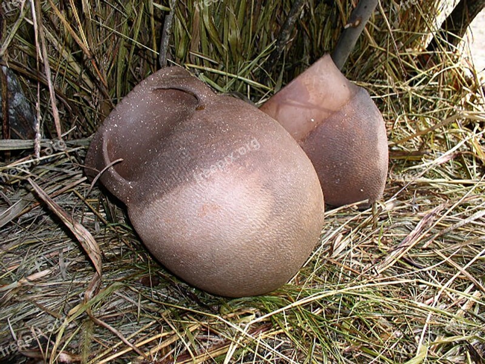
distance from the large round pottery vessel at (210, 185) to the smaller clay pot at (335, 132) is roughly twenty-five centimetres
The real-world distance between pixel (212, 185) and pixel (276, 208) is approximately eight centimetres.
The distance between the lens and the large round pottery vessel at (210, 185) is eighty-eight centimetres.
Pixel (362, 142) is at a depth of one hundred seven centimetres.
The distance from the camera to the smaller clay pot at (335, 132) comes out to one hundred five centimetres.
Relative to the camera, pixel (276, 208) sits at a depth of ninety centimetres.
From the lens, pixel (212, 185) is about eighty-eight centimetres away.
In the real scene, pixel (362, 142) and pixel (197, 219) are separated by thirty centimetres, point to point.
